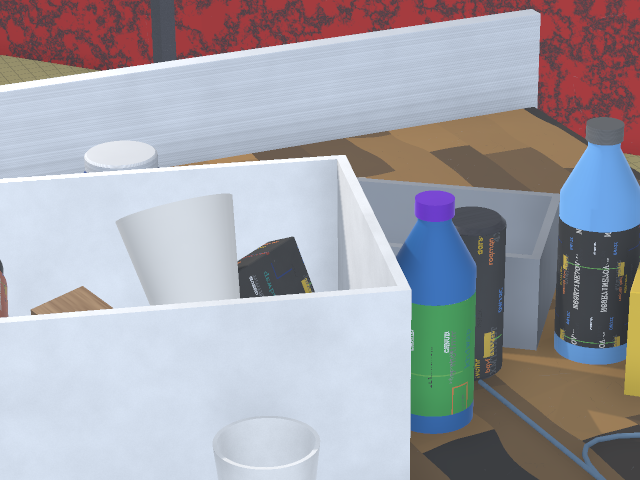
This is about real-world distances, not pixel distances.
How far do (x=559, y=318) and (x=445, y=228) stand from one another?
0.201 metres

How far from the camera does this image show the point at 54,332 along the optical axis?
4.208 ft

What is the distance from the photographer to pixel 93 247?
5.040ft

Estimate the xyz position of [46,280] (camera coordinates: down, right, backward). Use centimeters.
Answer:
(3.2, -21.9, -154.1)

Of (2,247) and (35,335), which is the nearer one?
(35,335)

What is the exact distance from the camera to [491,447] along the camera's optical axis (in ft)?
4.772

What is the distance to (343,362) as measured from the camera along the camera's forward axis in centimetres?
132.7

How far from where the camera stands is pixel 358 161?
2000 mm

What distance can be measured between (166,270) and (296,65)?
2.231 ft

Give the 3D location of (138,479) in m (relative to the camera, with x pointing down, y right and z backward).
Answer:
(0.167, -0.126, -1.338)

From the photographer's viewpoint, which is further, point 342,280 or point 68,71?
point 68,71

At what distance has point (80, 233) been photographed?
1530 millimetres

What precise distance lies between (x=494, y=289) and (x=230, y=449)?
32.2cm

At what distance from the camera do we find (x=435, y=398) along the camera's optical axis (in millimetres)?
1462

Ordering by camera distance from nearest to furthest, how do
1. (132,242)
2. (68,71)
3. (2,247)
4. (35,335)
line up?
(35,335), (132,242), (2,247), (68,71)

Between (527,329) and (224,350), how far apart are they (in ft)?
1.221

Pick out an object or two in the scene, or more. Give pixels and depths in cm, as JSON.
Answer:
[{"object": "cup", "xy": [184, 250], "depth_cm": 137.8}]

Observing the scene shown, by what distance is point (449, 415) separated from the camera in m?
1.471
